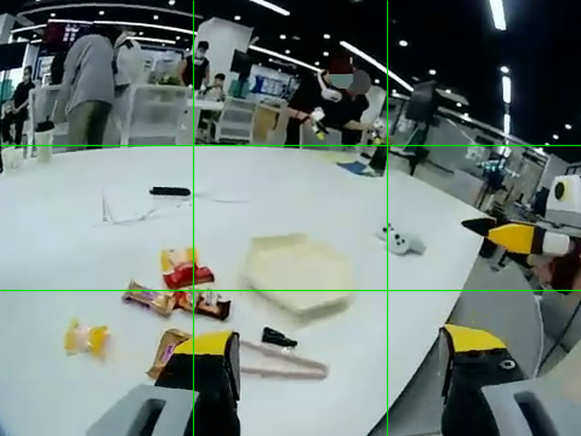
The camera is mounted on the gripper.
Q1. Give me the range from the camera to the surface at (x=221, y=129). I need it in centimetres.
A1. 287.8 cm.

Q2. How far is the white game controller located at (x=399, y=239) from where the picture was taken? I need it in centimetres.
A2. 63.8 cm.

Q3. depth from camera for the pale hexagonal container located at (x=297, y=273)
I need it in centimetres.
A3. 47.8 cm.

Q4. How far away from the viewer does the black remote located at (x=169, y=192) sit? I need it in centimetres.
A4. 63.5 cm.

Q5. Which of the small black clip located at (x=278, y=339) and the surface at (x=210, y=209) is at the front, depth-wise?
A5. The small black clip located at (x=278, y=339).

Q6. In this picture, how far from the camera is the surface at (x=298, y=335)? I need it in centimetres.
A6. 35.2 cm.

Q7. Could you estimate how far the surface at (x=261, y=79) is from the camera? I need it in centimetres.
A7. 504.4 cm.

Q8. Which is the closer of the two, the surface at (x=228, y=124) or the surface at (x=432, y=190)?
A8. The surface at (x=432, y=190).

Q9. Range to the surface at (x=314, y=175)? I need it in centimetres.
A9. 111.1 cm.

